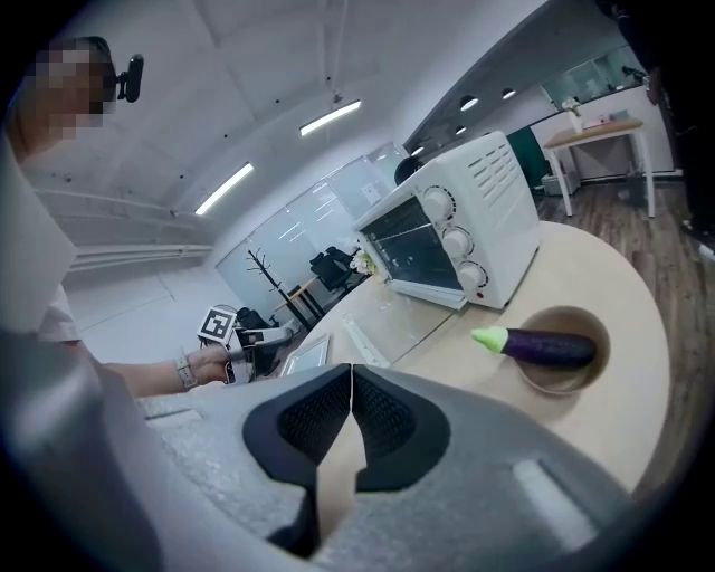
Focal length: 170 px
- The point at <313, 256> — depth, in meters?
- 3.707 meters
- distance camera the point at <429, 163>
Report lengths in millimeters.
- 180 millimeters
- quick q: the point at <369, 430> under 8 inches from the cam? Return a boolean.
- True
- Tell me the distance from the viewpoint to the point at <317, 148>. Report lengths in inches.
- 131.0 inches
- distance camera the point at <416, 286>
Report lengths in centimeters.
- 45.8 centimeters
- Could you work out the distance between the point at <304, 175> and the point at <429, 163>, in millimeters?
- 4110 millimeters
